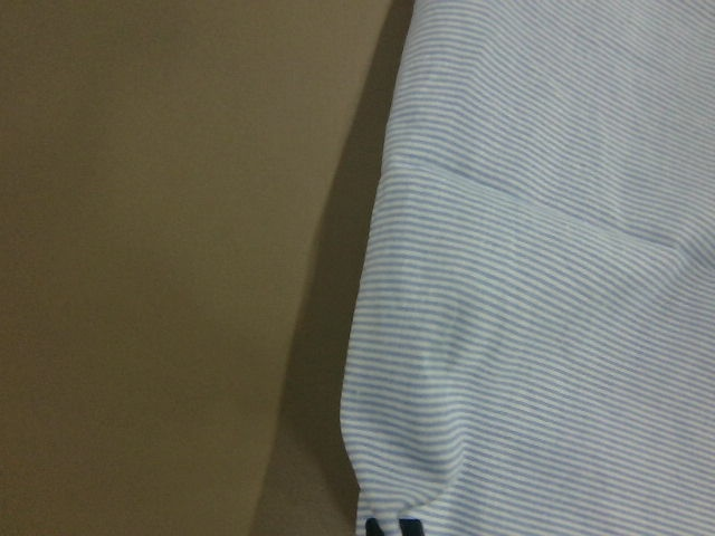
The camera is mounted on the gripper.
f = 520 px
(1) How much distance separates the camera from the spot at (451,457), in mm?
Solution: 170 mm
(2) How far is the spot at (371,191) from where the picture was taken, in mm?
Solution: 193 mm
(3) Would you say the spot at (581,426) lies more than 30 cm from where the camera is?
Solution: no
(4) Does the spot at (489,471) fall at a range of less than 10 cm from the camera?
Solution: no
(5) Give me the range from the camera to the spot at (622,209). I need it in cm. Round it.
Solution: 20 cm
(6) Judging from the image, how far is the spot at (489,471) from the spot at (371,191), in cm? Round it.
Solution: 11 cm
